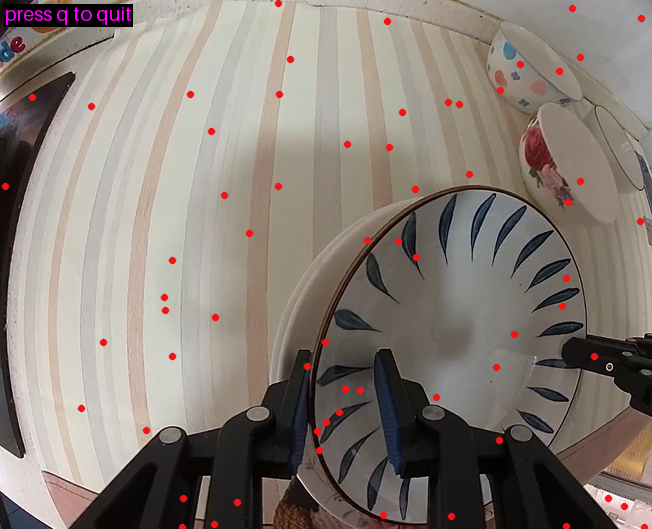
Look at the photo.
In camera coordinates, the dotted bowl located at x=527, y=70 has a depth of eighteen centimetres.
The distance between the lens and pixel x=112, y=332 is sixteen centimetres.
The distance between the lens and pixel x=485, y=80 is twenty-four centimetres.
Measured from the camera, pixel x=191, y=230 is eighteen centimetres away.
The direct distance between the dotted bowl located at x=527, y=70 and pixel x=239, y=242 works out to twenty-nine centimetres.
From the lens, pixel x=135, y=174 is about eighteen centimetres away.
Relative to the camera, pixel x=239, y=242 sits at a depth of eighteen centimetres.
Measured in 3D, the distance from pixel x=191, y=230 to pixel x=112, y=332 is nine centimetres.
